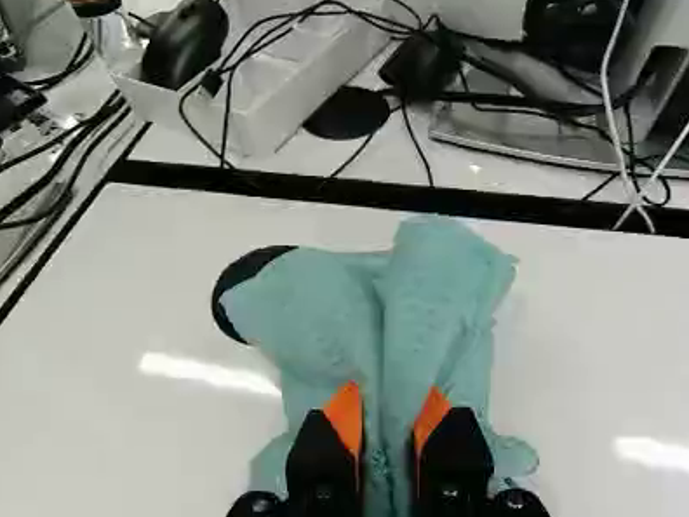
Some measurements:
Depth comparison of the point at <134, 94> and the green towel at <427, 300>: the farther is the point at <134, 94>.
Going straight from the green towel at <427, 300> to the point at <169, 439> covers 17.3 cm.
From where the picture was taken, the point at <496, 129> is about 38.8 cm away.
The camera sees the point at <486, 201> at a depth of 34.9 cm.
